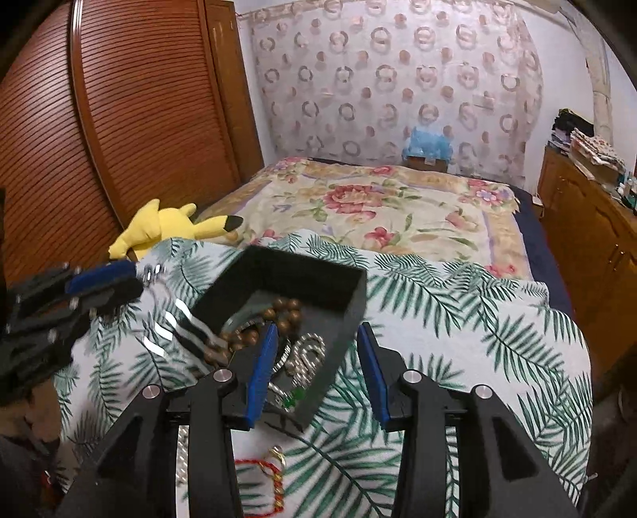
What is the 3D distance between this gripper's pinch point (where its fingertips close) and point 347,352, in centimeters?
8.8

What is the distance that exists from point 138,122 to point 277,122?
1.51m

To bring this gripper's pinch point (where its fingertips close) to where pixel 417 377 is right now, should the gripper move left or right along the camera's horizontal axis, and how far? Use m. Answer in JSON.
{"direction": "right", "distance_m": 0.035}

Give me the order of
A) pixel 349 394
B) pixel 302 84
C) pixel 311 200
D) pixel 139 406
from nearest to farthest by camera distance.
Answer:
pixel 139 406
pixel 349 394
pixel 311 200
pixel 302 84

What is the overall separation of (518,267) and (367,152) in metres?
1.56

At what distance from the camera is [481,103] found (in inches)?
45.08

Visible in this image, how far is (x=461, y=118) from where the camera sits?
1310mm

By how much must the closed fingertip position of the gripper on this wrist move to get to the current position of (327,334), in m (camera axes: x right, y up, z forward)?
(0.008, -0.024, 0.092)

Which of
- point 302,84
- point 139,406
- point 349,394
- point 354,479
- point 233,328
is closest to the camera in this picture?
point 139,406

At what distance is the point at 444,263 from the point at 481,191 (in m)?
0.64

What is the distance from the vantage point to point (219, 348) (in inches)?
7.49

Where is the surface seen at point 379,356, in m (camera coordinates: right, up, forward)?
(0.025, -0.036, 0.094)

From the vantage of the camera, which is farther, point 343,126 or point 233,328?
point 343,126

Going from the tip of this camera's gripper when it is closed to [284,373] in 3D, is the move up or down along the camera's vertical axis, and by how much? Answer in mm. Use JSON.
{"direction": "down", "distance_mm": 52}

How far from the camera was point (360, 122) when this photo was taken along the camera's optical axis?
65.33 inches

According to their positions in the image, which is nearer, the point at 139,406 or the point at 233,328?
the point at 139,406

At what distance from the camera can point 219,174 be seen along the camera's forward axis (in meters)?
1.14

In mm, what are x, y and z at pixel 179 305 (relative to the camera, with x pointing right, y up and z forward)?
(-176, -47, 278)

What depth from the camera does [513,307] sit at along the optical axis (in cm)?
20.1

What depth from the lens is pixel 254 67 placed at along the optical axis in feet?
5.16

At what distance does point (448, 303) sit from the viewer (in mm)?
226

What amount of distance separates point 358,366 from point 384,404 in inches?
5.24

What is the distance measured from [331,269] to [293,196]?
952 mm

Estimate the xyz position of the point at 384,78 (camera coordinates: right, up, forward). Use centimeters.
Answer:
(49.2, 139.6, 134.7)

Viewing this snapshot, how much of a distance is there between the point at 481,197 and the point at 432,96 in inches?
39.35

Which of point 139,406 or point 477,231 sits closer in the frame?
point 139,406

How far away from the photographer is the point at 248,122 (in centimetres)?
186.4
